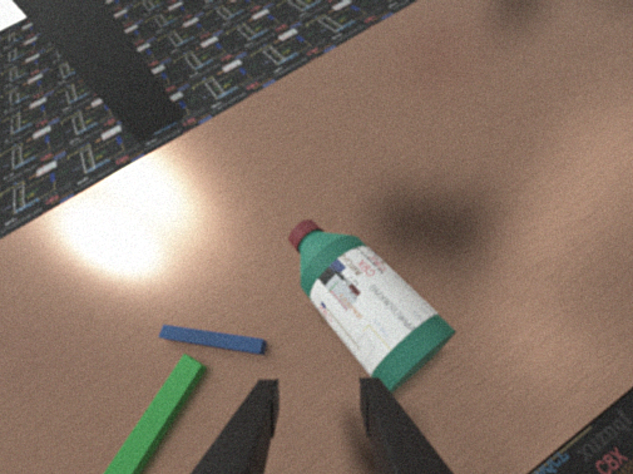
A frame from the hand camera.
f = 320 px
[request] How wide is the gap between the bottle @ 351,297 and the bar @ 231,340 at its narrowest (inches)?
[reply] About 2.1 inches.
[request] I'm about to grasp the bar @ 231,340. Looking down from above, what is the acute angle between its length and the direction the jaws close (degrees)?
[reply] About 11°.
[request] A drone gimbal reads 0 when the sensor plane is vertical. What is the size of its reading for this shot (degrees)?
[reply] About 57°.
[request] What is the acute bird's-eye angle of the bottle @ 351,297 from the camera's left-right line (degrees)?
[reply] About 53°.
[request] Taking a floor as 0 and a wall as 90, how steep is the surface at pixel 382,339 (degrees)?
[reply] About 24°.
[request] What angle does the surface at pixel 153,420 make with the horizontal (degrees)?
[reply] About 0°.
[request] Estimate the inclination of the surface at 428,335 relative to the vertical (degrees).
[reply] About 72°.
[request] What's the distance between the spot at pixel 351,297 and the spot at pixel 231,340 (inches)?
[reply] About 4.8 inches.
